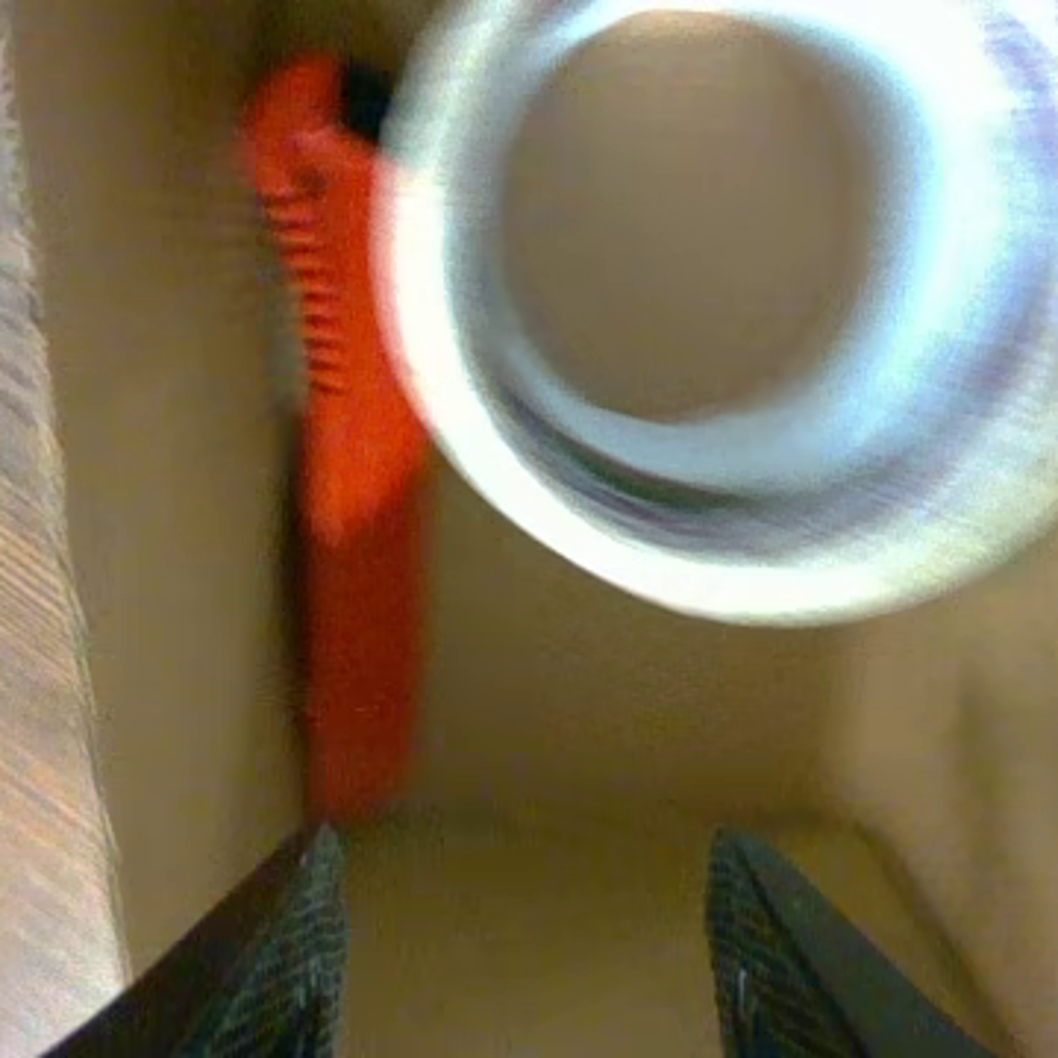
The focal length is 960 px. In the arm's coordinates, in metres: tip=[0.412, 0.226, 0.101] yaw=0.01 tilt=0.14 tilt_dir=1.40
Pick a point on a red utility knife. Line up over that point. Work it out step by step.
Red utility knife: pixel (312, 121)
Going straight down, the gripper lands at: (518, 538)
Error right in the picture ≈ -0.037 m
Error up in the picture ≈ 0.080 m
Picture right, in the arm's axes = (cos(yaw), sin(yaw)) = (cos(0.01), sin(0.01)) = (1.000, 0.010)
Picture up, in the arm's axes = (-sin(yaw), cos(yaw)) = (-0.010, 1.000)
Move = error right · picture right + error up · picture up = -0.037 · (1.000, 0.010) + 0.080 · (-0.010, 1.000) = (-0.038, 0.080) m
New position = tip + move = (0.412, 0.226) + (-0.038, 0.080) = (0.374, 0.306) m
Distance to move = √((-0.038)² + 0.080²) = 0.089 m
Already lined up (within 0.02 m)? 0.089 ≥ 0.02, so no
